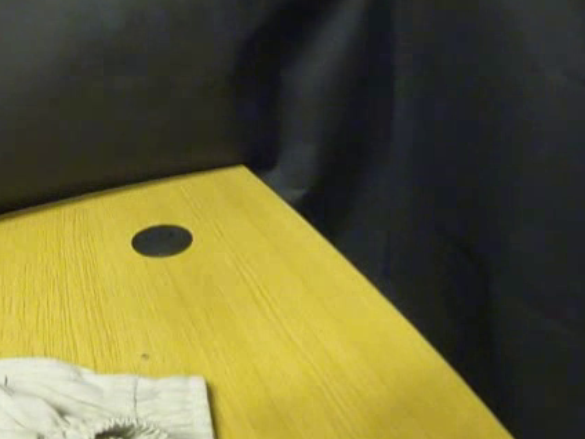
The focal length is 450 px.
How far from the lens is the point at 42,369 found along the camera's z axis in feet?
0.743

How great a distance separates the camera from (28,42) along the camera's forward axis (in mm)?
348

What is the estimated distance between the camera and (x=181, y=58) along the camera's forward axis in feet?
1.474

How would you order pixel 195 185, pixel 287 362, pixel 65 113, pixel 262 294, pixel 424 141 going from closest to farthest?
1. pixel 287 362
2. pixel 262 294
3. pixel 65 113
4. pixel 195 185
5. pixel 424 141

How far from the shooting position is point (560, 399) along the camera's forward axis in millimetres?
476

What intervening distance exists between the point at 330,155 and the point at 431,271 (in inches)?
10.03

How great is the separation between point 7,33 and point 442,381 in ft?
1.628

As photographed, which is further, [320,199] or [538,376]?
[320,199]

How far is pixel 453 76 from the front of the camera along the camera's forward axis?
55.1cm

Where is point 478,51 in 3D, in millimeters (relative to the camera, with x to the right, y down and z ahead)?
(253, -256, 509)

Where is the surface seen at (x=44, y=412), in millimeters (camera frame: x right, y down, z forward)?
(-120, 106, 173)

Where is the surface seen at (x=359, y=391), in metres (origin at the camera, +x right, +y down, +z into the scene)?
(0.045, 0.116, 0.251)

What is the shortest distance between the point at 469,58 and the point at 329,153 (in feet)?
0.852

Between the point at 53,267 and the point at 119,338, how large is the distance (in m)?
0.125

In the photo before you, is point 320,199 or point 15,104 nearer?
point 15,104

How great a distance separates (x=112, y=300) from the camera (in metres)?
0.311

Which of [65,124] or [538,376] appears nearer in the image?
[65,124]

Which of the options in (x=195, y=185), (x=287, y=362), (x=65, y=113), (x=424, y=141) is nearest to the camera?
(x=287, y=362)

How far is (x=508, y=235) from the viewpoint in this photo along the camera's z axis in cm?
54.9

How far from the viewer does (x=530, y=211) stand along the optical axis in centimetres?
51.2

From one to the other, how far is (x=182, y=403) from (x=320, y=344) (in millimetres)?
108

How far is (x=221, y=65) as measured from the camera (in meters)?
0.479

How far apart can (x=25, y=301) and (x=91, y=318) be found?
6.7 cm
